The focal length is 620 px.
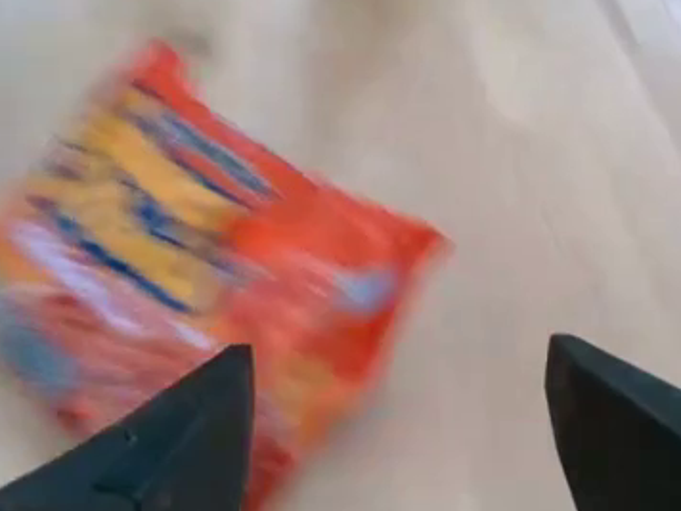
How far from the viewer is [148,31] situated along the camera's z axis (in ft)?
1.11

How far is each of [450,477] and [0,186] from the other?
0.21 meters

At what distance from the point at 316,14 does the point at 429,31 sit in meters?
0.07

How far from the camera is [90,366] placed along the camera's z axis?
17.7 cm

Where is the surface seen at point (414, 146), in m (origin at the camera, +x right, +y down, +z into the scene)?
(0.035, -0.053, 0.301)

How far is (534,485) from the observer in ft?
0.66

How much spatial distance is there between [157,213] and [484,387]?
0.13 m

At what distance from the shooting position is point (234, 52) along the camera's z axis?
335 millimetres

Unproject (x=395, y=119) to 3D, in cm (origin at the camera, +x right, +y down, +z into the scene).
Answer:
(2.7, -6.8, 31.3)

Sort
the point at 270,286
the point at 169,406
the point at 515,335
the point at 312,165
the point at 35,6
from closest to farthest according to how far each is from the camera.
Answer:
the point at 169,406 → the point at 270,286 → the point at 515,335 → the point at 312,165 → the point at 35,6

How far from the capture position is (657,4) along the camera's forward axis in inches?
16.49

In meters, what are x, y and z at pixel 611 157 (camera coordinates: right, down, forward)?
(0.135, -0.049, 0.312)

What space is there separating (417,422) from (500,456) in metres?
0.03

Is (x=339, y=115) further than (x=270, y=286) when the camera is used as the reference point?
Yes

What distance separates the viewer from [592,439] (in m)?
0.09

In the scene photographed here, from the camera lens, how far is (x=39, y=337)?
0.18 meters

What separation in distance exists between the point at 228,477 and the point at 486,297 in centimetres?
17.7

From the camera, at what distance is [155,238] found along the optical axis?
0.639 ft

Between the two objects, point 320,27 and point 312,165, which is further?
point 320,27

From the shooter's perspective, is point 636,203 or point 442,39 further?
point 442,39

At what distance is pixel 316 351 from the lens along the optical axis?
0.18 metres

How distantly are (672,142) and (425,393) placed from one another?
20.9 cm

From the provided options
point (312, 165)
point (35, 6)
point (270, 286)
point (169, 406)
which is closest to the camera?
point (169, 406)
